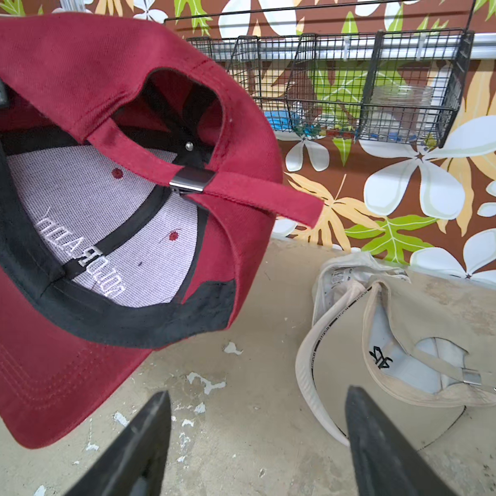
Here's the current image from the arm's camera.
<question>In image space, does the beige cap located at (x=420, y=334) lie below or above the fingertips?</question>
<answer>Above</answer>
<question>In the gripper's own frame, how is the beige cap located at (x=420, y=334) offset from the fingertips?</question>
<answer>9.5 in right; 8.1 in down; 10.1 in forward</answer>
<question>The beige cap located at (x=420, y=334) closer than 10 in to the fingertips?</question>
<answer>No</answer>
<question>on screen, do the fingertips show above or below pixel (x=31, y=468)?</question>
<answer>Above</answer>
